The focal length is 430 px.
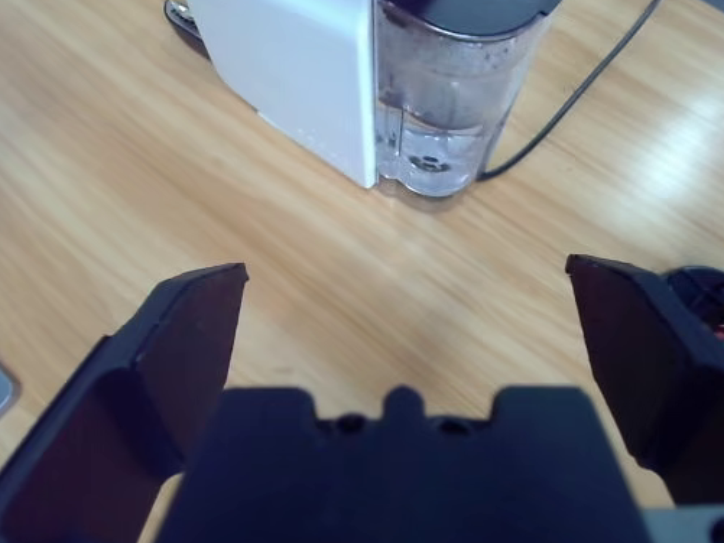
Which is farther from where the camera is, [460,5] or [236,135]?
[236,135]

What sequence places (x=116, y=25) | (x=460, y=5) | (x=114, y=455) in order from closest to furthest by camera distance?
(x=114, y=455), (x=460, y=5), (x=116, y=25)

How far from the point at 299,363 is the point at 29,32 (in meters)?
0.423

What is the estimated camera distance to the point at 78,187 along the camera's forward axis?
0.370 m

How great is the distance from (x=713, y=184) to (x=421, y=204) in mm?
264

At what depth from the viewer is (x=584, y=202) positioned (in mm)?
351

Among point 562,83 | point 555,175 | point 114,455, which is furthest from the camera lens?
point 562,83

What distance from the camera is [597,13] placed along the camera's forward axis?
434 millimetres

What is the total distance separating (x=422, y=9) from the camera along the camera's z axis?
20.2 centimetres

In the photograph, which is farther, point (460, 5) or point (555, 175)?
point (555, 175)

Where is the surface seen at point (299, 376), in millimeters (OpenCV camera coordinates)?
(-43, 74, 305)

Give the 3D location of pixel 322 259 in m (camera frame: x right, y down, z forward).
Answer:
(-0.030, -0.009, 0.339)

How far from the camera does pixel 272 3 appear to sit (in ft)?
0.844

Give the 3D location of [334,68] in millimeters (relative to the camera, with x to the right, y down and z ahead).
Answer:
(-16, -120, 262)

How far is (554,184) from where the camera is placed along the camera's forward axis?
1.179 feet

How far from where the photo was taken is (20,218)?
1.182 ft

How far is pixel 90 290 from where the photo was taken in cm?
33.5

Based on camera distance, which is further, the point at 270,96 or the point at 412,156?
the point at 270,96

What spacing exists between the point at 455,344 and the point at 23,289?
321mm

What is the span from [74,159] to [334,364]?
280 mm

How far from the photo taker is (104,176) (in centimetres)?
37.3

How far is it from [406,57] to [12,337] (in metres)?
0.329

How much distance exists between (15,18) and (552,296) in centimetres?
57.1
